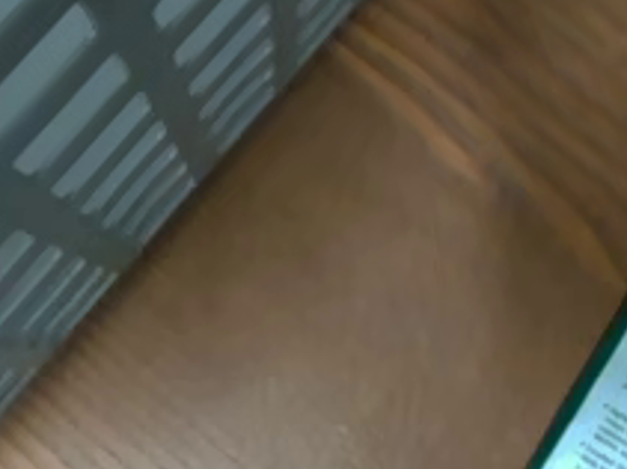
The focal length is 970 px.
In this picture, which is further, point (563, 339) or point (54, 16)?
point (563, 339)

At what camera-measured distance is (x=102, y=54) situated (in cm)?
17.5

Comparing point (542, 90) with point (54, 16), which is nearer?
point (54, 16)

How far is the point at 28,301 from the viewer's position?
0.783 ft

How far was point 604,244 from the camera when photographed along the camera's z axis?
13.14 inches

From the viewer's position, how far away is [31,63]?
15.7cm

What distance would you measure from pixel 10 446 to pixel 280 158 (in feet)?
0.442

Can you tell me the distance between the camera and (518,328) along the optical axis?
330 mm

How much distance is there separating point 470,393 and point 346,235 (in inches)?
2.76

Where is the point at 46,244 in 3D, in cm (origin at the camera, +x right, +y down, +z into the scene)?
(-5.7, 0.3, 21.8)

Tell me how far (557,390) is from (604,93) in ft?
0.356

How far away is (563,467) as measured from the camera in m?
0.313

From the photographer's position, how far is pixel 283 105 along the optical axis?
0.353m

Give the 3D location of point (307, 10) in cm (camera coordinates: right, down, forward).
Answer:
(0.0, -5.7, 26.0)

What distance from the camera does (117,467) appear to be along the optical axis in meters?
0.331

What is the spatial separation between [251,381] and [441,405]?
0.216 ft

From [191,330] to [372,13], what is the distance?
13.0cm

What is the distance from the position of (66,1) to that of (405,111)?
0.210 meters

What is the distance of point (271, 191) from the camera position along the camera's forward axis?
13.64 inches

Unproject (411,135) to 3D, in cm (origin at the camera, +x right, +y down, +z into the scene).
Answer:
(3.6, -3.5, 34.7)
